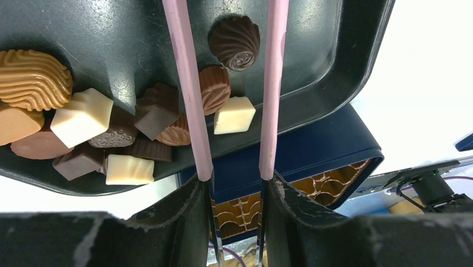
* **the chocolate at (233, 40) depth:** 12.7 centimeters.
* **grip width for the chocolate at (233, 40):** 2.8 centimeters.
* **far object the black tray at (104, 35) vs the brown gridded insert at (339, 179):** The brown gridded insert.
